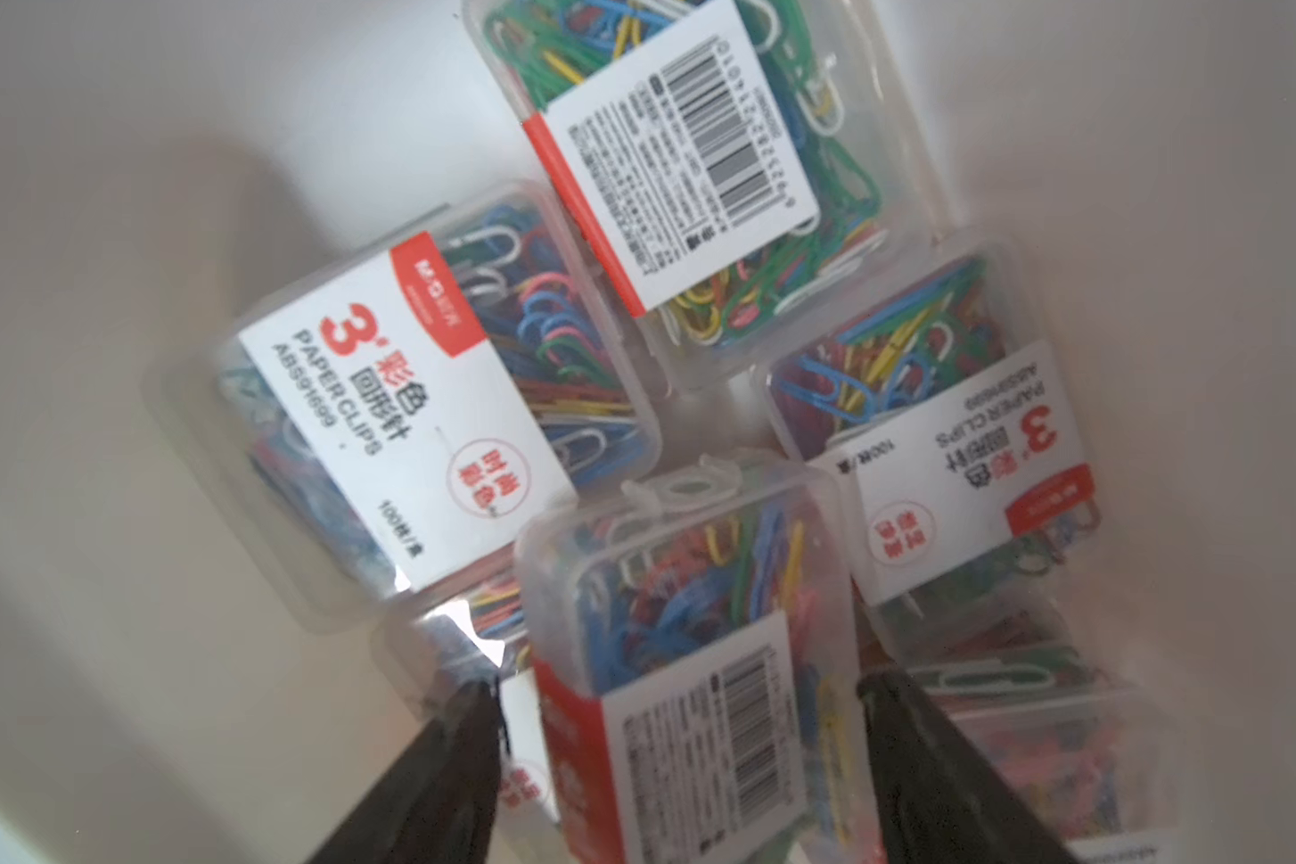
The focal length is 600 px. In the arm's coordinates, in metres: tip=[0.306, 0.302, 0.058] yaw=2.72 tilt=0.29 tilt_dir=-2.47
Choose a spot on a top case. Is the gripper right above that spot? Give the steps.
Top case: at (698, 601)
Going straight down, the gripper lands at: (682, 729)
Gap right in the image ≈ 0.001 m
Gap up in the image ≈ 0.021 m
Image right, in the arm's axes = (cos(yaw), sin(yaw)) = (cos(2.72), sin(2.72)) = (-0.912, 0.409)
Image up, in the arm's axes = (-sin(yaw), cos(yaw)) = (-0.409, -0.912)
Move = gap right * image right + gap up * image up = 0.001 * (-0.912, 0.409) + 0.021 * (-0.409, -0.912) = (-0.010, -0.019) m
Goal = tip + move = (0.306, 0.302) + (-0.010, -0.019) = (0.296, 0.283) m
Length of the move = sqrt((-0.010)^2 + (-0.019)^2) = 0.021 m
Lined up (within 0.02 m)? 0.021 >= 0.02, so no
